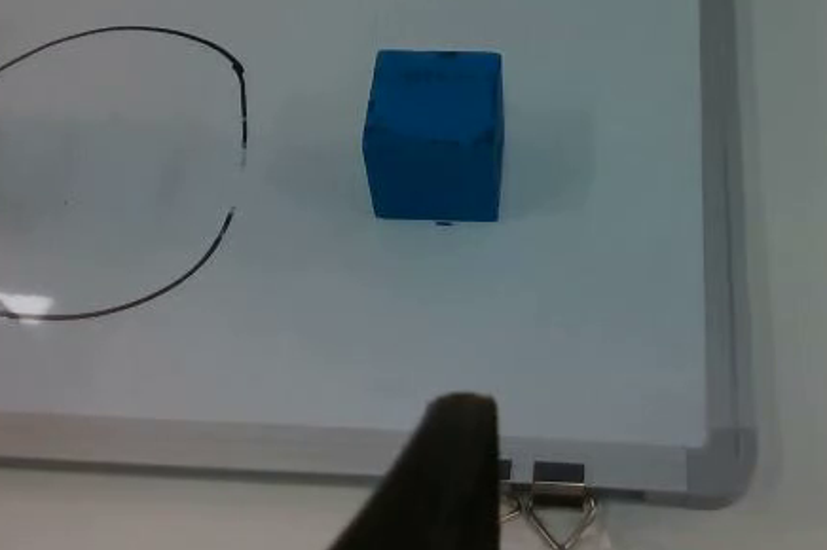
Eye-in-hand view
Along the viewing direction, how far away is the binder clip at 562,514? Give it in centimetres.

39.4 centimetres.

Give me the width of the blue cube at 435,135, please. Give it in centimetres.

5.2 centimetres.

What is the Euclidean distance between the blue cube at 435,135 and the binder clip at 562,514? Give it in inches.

5.6 inches.

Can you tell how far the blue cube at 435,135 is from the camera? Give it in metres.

0.426 metres.

